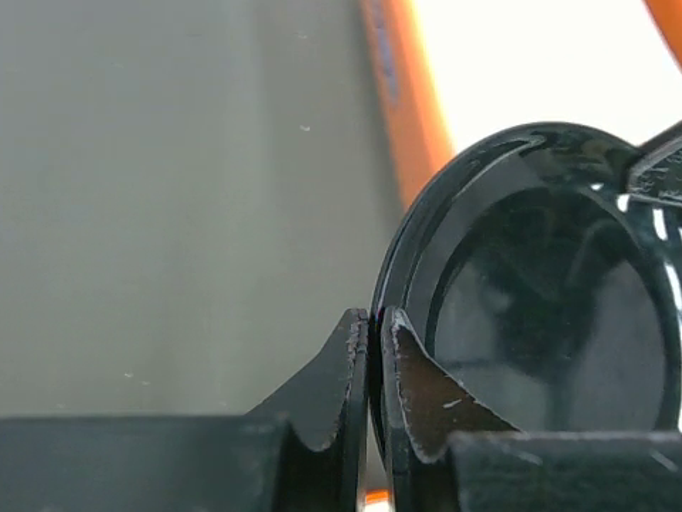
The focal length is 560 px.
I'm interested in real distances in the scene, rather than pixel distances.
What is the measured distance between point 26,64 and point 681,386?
463mm

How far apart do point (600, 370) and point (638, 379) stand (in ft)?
0.048

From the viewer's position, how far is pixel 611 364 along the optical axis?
182 millimetres

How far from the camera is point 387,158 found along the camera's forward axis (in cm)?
41.3

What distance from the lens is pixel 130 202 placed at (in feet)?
1.287

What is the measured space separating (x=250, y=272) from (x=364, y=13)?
0.229 metres

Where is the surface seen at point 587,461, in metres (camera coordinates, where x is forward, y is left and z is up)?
(0.032, -0.015, -0.012)

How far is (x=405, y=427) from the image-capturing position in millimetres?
73

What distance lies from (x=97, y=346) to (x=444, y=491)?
1.205 ft

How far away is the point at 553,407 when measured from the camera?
17.6 cm

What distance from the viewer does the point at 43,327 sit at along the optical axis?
1.195 feet

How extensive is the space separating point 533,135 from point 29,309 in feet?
1.094

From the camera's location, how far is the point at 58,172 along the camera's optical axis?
396 millimetres

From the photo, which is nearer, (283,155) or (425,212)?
(425,212)

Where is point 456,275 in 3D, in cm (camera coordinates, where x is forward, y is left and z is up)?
(17.2, -3.6, -0.6)

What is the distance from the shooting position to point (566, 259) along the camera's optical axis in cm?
18.5

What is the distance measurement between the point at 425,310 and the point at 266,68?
0.322 metres

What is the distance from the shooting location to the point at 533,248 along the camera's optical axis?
0.182 m

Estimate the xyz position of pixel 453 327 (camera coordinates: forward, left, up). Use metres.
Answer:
(0.170, -0.035, -0.022)

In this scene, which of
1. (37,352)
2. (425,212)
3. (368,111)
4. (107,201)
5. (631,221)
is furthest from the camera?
(368,111)

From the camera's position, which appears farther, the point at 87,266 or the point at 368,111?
the point at 368,111

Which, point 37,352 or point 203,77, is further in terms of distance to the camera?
point 203,77

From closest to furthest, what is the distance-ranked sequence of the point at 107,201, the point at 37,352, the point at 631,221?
1. the point at 631,221
2. the point at 37,352
3. the point at 107,201
